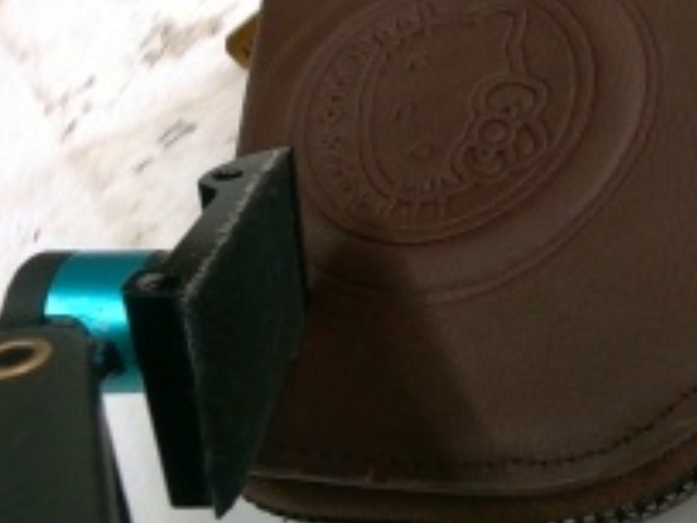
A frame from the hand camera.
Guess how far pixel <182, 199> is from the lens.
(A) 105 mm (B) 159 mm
B
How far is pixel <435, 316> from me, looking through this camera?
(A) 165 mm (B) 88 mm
B
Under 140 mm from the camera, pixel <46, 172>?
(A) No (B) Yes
A
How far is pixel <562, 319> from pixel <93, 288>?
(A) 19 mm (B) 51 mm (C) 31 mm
B
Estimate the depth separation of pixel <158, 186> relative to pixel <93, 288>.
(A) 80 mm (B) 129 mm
A
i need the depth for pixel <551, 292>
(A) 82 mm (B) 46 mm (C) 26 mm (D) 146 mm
A
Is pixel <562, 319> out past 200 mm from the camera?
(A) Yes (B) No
B
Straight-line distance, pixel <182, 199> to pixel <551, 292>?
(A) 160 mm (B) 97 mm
B
